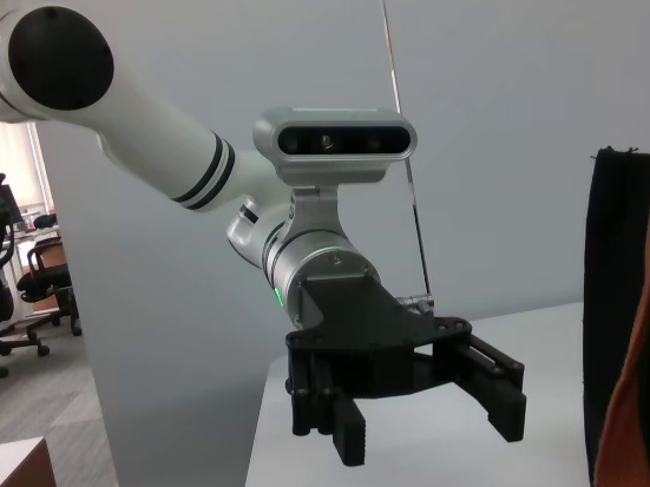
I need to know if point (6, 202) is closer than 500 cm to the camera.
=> yes
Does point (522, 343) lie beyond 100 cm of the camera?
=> no
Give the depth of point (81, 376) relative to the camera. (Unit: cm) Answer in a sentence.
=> Point (81, 376) is at a depth of 342.2 cm.
